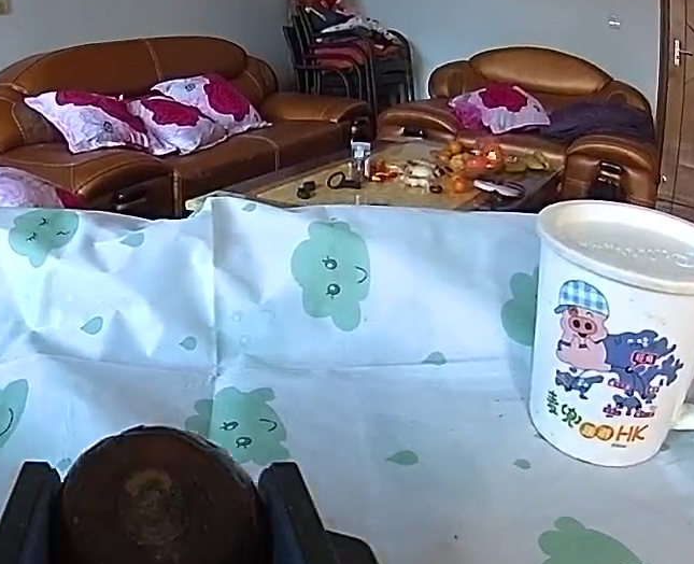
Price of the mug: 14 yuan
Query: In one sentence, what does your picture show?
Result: A dark brown round object sits between the gripper's jaws over a patterned cloth with a cartoon mug on it, with a living room behind.
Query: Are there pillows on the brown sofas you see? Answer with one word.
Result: Yes
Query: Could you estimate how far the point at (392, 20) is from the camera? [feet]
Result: 14.2 feet
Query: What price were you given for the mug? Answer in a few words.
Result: 14 yuan
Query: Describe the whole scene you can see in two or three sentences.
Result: In the foreground, a pale cloth with green smiling cartoon shapes holds a white mug with a cartoon pig on it, and a dark brown round object is between the black gripper jaws. Behind it is a living room with brown leather sofas, floral pillows and a low table with orange fruit and other small items. Stacked chairs stand in the far corner, and there is a wooden door on the right.
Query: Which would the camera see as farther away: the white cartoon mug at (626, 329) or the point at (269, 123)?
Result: The point at (269, 123)
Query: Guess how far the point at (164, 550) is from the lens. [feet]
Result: 0.3 feet
